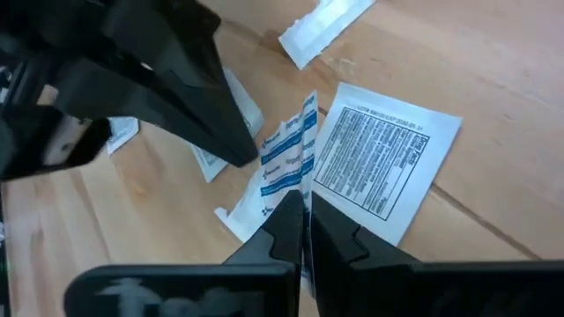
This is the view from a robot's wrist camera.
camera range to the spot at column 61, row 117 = 14 centimeters
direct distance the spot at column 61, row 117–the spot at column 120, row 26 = 7 centimeters
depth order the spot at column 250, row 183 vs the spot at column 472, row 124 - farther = The spot at column 250, row 183
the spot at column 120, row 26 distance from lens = 11 centimeters
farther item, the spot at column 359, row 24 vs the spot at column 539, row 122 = The spot at column 359, row 24
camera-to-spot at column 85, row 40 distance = 11 centimeters
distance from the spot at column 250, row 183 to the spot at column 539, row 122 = 11 centimeters
